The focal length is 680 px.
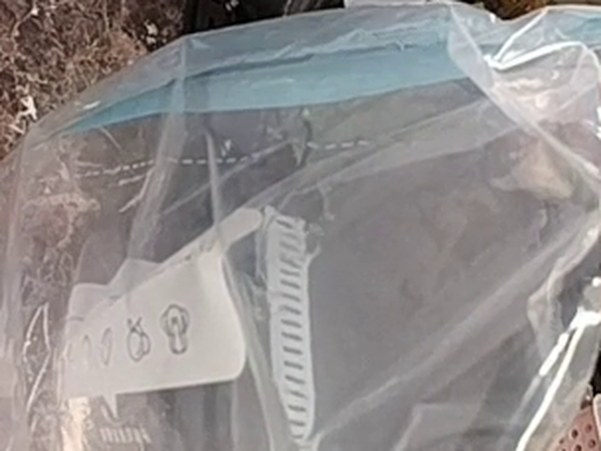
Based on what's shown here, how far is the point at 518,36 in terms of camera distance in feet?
0.418

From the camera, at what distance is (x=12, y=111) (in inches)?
17.05

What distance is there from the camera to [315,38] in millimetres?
161

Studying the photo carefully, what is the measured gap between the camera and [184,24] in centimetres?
59.2

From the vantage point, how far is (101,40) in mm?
517

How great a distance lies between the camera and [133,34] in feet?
1.784

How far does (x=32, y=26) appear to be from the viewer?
47.9 cm

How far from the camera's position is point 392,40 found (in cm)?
14.7

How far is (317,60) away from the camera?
15.9 centimetres
